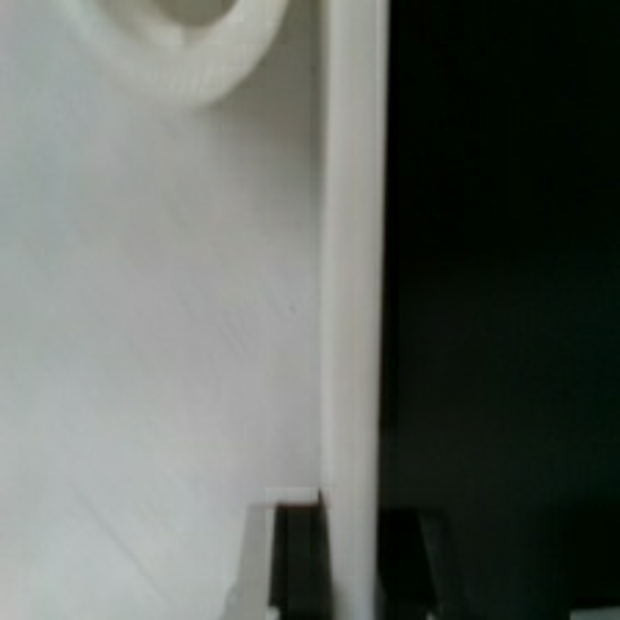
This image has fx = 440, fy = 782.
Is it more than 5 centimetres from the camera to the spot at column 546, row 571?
yes
